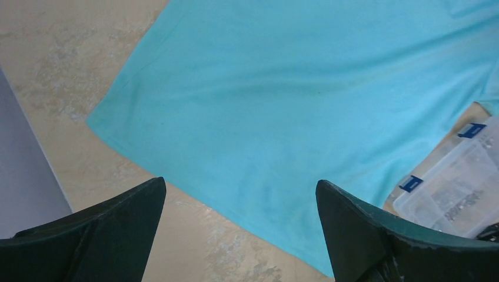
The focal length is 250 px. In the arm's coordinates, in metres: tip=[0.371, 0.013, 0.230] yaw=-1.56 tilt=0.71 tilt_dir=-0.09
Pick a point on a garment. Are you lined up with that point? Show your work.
Garment: at (274, 95)
Where the gripper would land if it went straight down: (233, 138)
Gap right in the image ≈ 0.057 m
Gap up in the image ≈ 0.060 m
Image right, in the arm's axes = (cos(yaw), sin(yaw)) = (cos(-1.56), sin(-1.56)) = (0.011, -1.000)
Image up, in the arm's axes = (-sin(yaw), cos(yaw)) = (1.000, 0.011)
Move = gap right × image right + gap up × image up = 0.057 × (0.011, -1.000) + 0.060 × (1.000, 0.011) = (0.061, -0.056) m
Goal = tip + move = (0.371, 0.013) + (0.061, -0.056) = (0.432, -0.043) m
Distance to move = √(0.061² + (-0.056)²) = 0.083 m
Lined up (within 0.02 m)? 0.083 ≥ 0.02, so no
